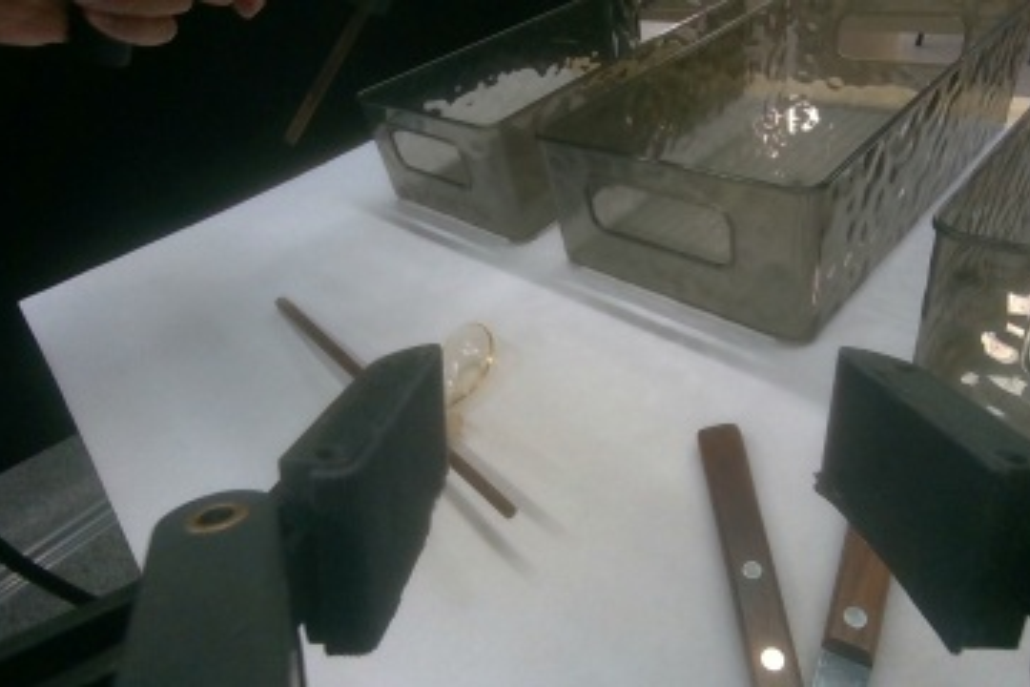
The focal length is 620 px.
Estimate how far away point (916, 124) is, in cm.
27.2
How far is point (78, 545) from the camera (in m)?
1.078
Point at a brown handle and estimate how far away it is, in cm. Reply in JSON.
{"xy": [722, 447], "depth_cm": 22.7}
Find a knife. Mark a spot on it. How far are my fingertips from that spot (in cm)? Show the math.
Where the fingertips would meet: pixel (629, 380), depth ≈ 11.2 cm
Knife: pixel (859, 588), depth ≈ 17.8 cm
Ahead = object depth - fingertip depth = 17.8 - 11.2 = 6.6 cm
Right of the fingertips ≈ 7.2 cm
Down from the fingertips ≈ 6.4 cm
Distance = √(ahead² + right² + down²) = √(6.6² + 7.2² + 6.4²) = 11.7 cm
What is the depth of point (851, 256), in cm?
26.8
